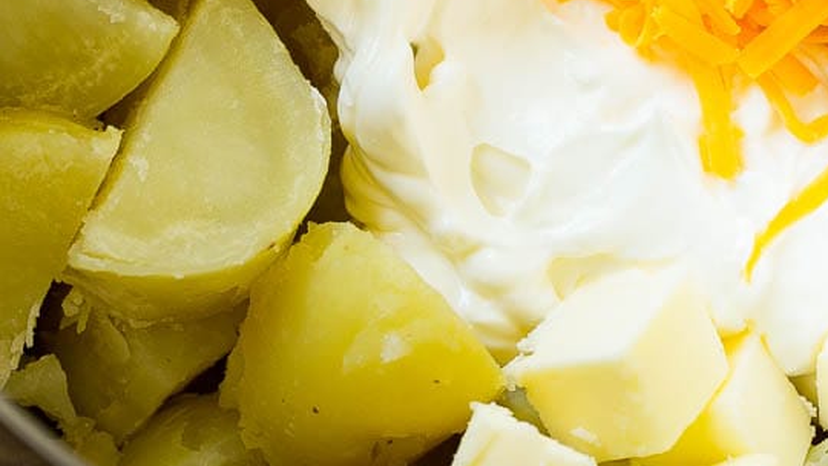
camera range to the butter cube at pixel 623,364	328 millimetres
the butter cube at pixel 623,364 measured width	26 millimetres
